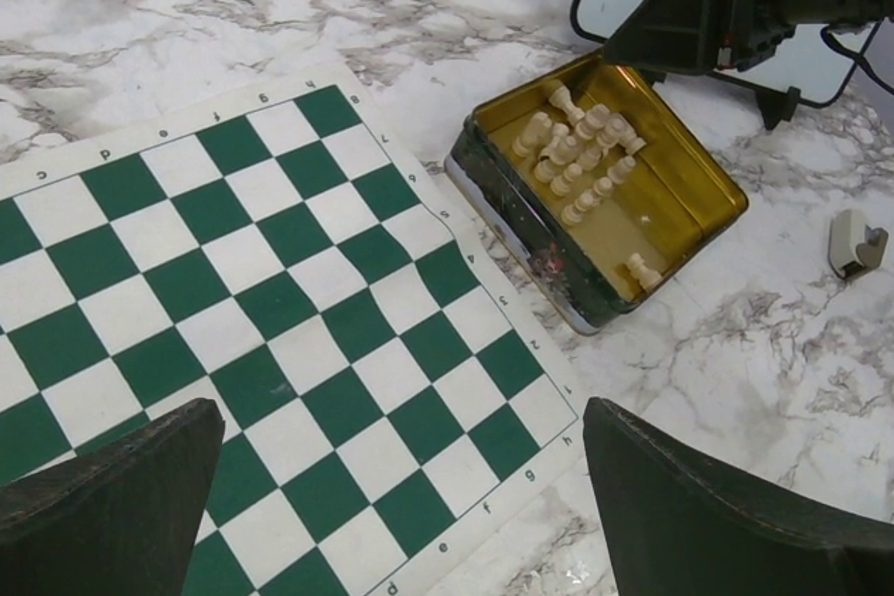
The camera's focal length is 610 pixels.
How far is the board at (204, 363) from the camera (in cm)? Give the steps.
True span ~ 29.0 cm
Edge pixels: (49, 465), (450, 202)
Span in the image = sqrt((450 - 49)**2 + (465 - 202)**2) = 480 px
Distance from the camera = focal length * true span / span in the image = 610 * 29.0 / 480 = 36.9 cm
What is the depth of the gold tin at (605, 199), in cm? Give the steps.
True span ~ 18.8 cm
Edge pixels: (512, 90), (671, 275)
Span in the image = sqrt((671 - 512)**2 + (275 - 90)**2) = 244 px
Distance from the camera = focal length * true span / span in the image = 610 * 18.8 / 244 = 47.0 cm
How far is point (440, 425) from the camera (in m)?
0.376
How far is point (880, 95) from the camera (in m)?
0.700
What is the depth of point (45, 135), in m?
0.363
